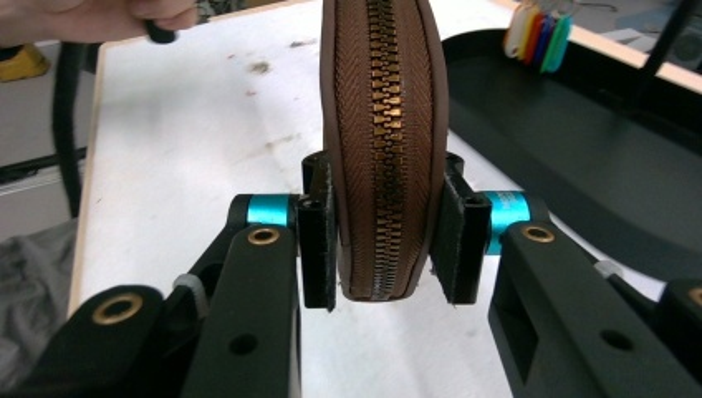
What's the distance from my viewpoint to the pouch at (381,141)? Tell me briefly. The pouch at (381,141) sits 88 mm from the camera.
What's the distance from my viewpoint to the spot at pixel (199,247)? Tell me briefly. The spot at pixel (199,247) sits 231 mm from the camera.
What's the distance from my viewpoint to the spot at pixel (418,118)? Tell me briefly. The spot at pixel (418,118) sits 88 mm from the camera.
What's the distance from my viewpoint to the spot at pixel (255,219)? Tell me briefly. The spot at pixel (255,219) sits 87 mm from the camera.
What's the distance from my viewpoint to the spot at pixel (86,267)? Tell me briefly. The spot at pixel (86,267) sits 225 mm from the camera.
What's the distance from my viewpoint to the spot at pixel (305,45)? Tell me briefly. The spot at pixel (305,45) sits 434 mm from the camera.
